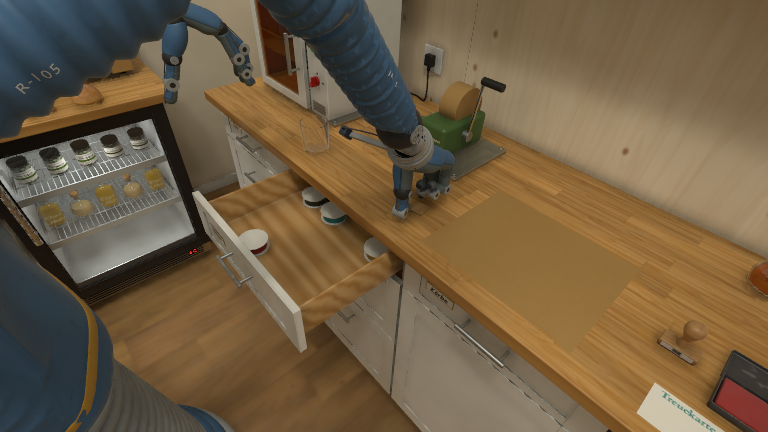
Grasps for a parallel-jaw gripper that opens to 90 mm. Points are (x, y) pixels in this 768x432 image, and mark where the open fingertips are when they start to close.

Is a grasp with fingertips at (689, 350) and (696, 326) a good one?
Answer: Yes

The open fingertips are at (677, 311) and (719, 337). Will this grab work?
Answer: No

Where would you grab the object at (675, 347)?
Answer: [[669, 322], [711, 349]]

